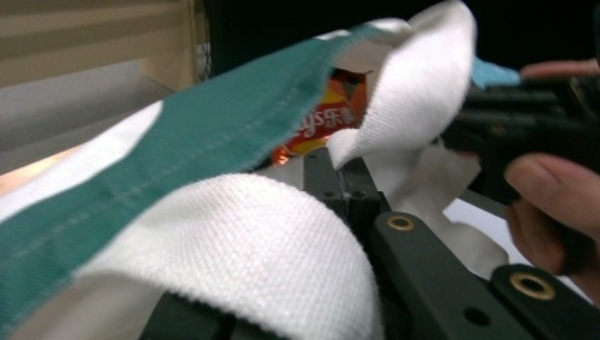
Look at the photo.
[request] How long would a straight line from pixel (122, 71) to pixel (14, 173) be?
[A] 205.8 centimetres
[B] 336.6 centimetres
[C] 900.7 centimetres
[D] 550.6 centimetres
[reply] [A] 205.8 centimetres
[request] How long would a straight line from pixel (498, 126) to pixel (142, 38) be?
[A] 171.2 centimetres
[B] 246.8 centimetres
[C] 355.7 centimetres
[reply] [A] 171.2 centimetres
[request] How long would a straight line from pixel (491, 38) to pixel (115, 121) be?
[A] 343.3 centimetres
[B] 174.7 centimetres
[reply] [B] 174.7 centimetres
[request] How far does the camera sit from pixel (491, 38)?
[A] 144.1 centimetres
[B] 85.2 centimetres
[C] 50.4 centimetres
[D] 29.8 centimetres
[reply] [B] 85.2 centimetres
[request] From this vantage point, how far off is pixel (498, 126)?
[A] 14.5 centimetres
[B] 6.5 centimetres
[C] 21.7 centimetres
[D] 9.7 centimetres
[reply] [A] 14.5 centimetres
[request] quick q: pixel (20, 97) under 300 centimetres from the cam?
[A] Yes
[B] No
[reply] [A] Yes
